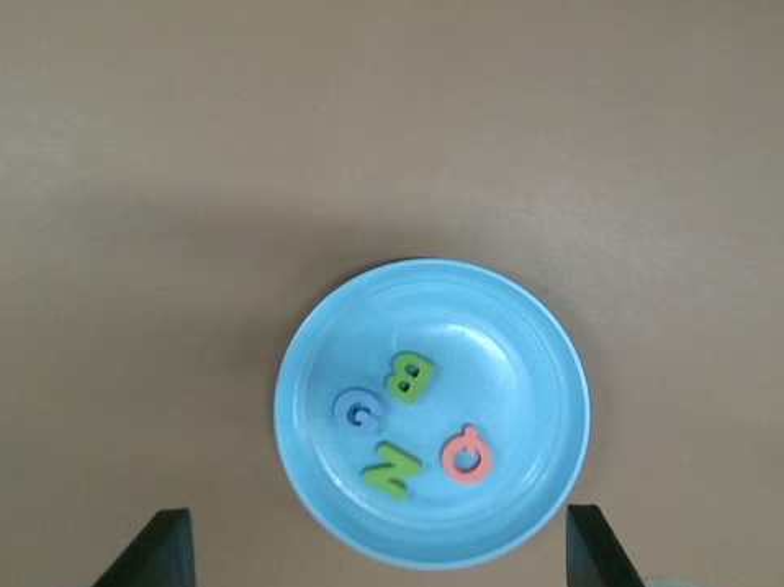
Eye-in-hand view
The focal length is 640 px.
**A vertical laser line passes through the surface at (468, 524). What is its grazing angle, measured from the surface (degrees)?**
Roughly 69 degrees

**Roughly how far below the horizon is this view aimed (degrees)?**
Roughly 83 degrees

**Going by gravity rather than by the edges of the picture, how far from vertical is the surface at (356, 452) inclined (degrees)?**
Roughly 84 degrees

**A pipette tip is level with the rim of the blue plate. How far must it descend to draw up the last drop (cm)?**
Roughly 1.9 cm

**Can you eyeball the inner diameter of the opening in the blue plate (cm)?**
Roughly 18.8 cm

